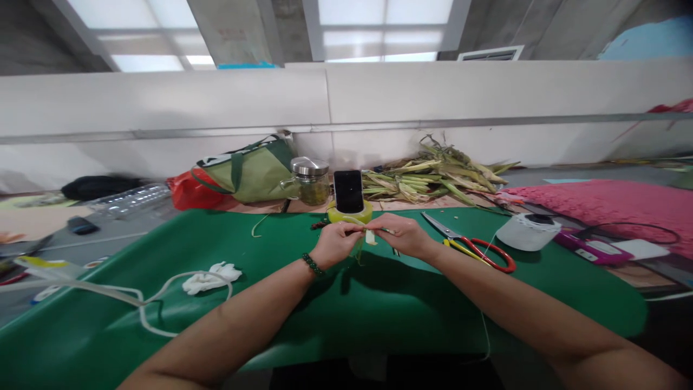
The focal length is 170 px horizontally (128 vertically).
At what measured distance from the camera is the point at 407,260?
13.23 inches

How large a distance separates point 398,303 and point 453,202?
42.7 cm

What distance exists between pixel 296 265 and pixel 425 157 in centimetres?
69.1

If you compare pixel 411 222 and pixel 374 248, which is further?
pixel 374 248

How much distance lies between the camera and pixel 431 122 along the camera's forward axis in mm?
632

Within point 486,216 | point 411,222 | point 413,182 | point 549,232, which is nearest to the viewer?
point 411,222

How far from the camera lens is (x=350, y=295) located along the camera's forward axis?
277 mm

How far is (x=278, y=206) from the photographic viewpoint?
58.0 cm

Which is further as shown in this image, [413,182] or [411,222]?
[413,182]

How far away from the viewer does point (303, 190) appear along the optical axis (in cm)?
51.7

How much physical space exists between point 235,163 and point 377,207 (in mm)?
414

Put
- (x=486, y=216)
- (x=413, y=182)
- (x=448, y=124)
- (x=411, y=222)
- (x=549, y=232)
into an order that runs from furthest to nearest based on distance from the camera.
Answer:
(x=448, y=124), (x=413, y=182), (x=486, y=216), (x=549, y=232), (x=411, y=222)

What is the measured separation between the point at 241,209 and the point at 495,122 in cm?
104.5

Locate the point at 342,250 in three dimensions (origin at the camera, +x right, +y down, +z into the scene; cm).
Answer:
(-0.1, 11.2, 26.6)

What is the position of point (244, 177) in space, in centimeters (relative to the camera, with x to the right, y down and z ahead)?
(-28.3, -7.4, 48.2)

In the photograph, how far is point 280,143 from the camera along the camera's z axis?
0.538 m

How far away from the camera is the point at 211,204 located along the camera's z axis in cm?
58.8

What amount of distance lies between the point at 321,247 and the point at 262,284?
0.100 metres

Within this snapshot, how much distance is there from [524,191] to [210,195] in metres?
1.060

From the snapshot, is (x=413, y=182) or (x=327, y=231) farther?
(x=413, y=182)

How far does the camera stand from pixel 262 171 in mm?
493

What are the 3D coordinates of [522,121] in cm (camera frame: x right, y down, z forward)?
(72.5, -40.9, 68.1)

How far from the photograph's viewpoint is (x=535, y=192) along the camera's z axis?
52.3 centimetres
